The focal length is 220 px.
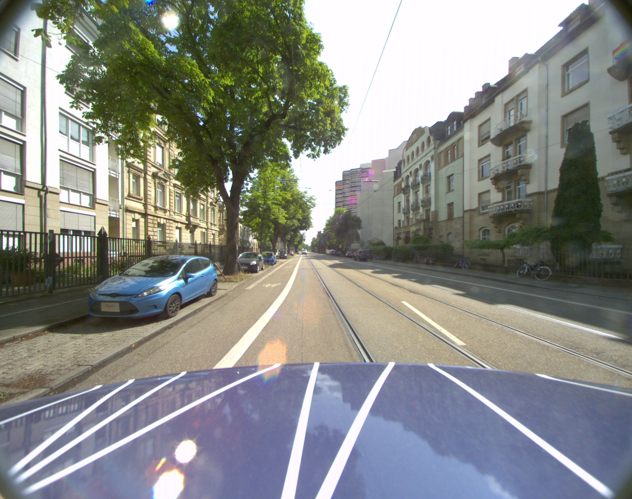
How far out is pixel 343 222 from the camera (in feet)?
190

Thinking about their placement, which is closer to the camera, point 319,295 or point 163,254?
point 319,295

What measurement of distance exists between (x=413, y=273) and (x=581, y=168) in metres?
9.27

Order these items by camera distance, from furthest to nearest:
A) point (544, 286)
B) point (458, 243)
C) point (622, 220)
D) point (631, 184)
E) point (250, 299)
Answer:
point (458, 243) > point (622, 220) > point (631, 184) > point (544, 286) > point (250, 299)

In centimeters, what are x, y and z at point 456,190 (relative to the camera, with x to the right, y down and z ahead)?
(1645, -728, 2616)

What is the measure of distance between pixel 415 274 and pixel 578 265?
286 inches

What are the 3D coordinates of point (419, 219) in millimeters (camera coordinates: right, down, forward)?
(15991, -5034, 34661)

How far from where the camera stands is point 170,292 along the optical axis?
5.42 meters

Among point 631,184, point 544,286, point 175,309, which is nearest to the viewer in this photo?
point 175,309

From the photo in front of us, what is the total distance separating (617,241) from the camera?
12.5m

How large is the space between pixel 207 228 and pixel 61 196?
18.9 metres

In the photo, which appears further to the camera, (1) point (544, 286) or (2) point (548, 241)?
(2) point (548, 241)

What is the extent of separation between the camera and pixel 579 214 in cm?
1008

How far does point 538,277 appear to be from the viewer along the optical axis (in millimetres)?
11265

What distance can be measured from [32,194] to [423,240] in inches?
1202

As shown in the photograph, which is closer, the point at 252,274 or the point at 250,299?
the point at 250,299

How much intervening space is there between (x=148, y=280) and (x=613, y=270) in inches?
861

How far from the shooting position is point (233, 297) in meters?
8.40

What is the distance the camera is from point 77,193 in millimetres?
13878

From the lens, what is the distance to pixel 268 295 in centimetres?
843

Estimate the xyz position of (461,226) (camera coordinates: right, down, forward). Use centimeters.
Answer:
(1652, -286, 2537)

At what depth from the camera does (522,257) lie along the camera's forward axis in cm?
1791

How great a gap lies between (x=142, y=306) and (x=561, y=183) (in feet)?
57.2
